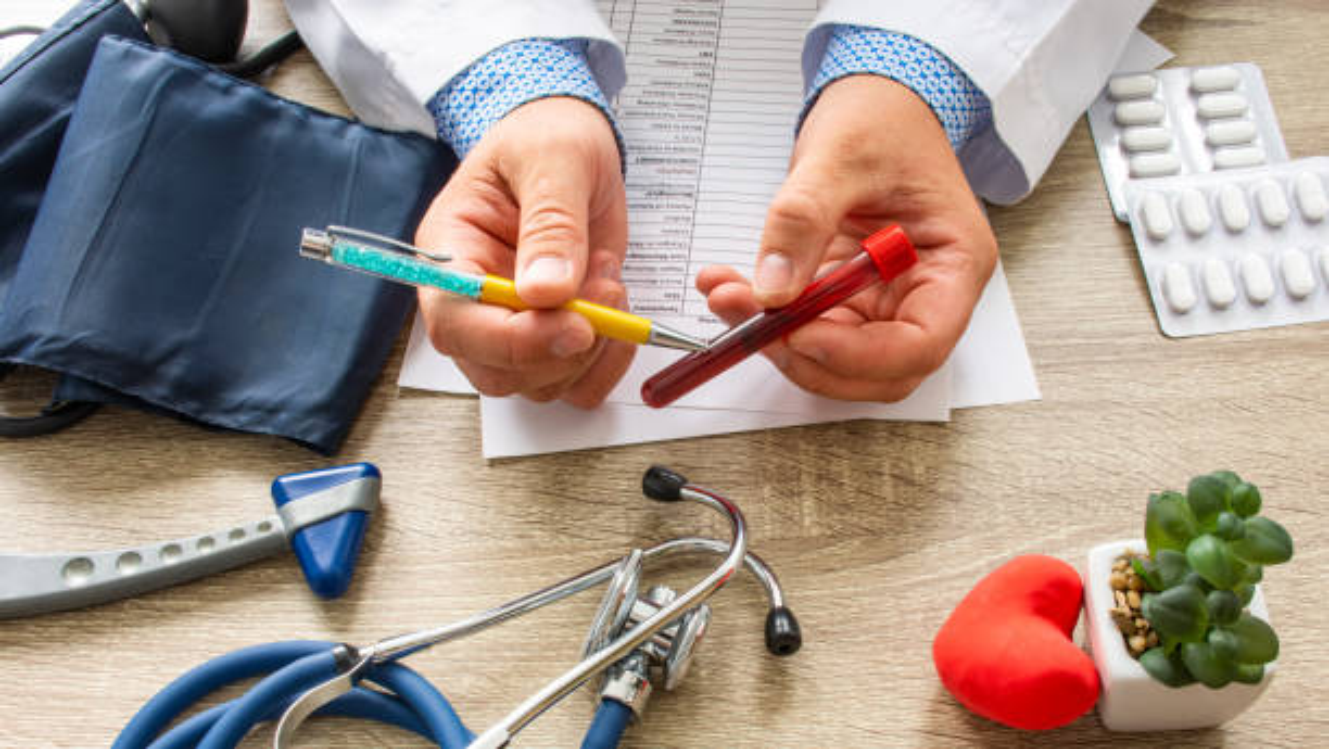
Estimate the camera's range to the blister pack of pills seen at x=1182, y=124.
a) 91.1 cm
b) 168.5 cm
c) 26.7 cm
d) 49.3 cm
d
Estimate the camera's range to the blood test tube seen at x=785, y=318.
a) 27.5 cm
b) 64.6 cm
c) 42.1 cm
c
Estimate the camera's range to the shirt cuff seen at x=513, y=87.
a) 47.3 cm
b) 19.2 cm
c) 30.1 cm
a
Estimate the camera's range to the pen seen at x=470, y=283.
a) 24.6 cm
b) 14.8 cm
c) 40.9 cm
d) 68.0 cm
c
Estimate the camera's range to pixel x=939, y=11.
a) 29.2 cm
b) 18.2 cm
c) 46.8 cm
c
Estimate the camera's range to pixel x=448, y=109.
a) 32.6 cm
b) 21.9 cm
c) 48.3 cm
c
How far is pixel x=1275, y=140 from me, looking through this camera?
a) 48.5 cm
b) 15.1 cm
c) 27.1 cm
a
